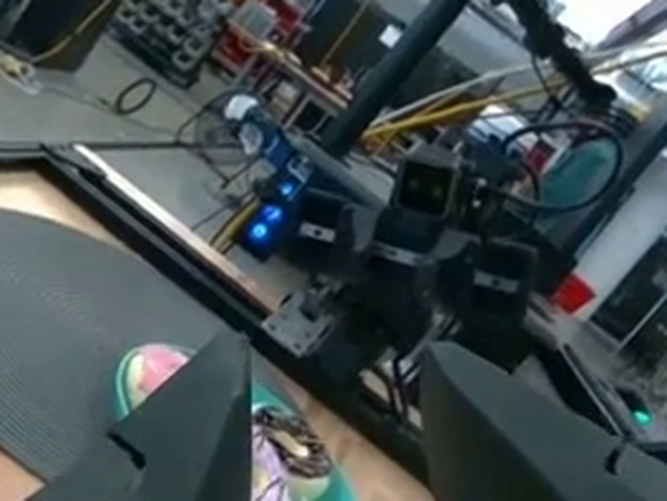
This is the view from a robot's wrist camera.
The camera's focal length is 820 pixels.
Say the depth of the point at <28, 51>.
Maybe 3.79 meters.
For this image, determine the depth of the point at <46, 394>.
Estimated at 0.47 meters.
What's the distance from my viewpoint to the point at <76, 79>?
I'd say 4.10 meters.
Measure how much further back the point at <333, 51> is relative to the point at <104, 426>.
The point at <333, 51> sits 4.23 meters further back.
Depth estimate for the point at <396, 11>, please.
4.69 meters or so.
What's the z-distance of the point at <84, 315> from the camera?
Approximately 0.57 meters.
What distance separates the point at <46, 394> from the point at <333, 51>?
It's about 4.42 meters.
How long would a straight line from the point at <28, 51> to the point at <76, 79> be?
That's roughly 0.35 meters.
